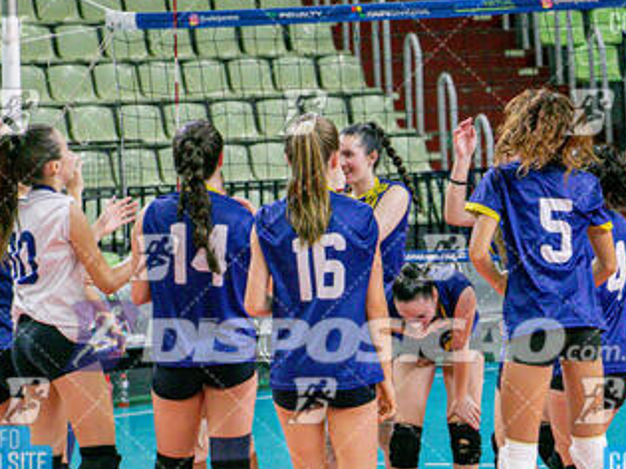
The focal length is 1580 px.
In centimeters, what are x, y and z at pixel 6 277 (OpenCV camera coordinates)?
(-118, 17, 610)

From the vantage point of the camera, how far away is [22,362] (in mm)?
5666

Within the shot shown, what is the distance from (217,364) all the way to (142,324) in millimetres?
6035

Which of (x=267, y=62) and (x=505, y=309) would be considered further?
(x=267, y=62)

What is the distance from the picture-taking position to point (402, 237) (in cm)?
646

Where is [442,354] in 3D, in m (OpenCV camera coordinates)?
(0.55, 0.51, 6.75)

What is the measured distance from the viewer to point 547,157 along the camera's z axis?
554 cm

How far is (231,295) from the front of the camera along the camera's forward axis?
18.6 feet

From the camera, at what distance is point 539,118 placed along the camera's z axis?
18.2 ft

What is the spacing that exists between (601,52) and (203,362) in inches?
356

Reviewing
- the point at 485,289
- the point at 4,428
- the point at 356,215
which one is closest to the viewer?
the point at 356,215

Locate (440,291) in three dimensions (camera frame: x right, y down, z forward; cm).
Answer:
(53, 24, 657)

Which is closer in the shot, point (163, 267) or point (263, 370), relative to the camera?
point (163, 267)

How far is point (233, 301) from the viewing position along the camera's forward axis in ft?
18.6

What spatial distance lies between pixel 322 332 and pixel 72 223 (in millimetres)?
1136

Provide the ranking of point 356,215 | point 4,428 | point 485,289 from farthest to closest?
point 485,289 → point 4,428 → point 356,215

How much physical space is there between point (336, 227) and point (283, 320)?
35cm

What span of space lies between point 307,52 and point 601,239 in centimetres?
891

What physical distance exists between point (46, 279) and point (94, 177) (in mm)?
6595

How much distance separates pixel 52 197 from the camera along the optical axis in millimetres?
5763

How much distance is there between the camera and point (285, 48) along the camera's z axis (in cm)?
1445

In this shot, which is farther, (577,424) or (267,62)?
(267,62)

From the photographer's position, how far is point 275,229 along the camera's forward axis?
5208 millimetres
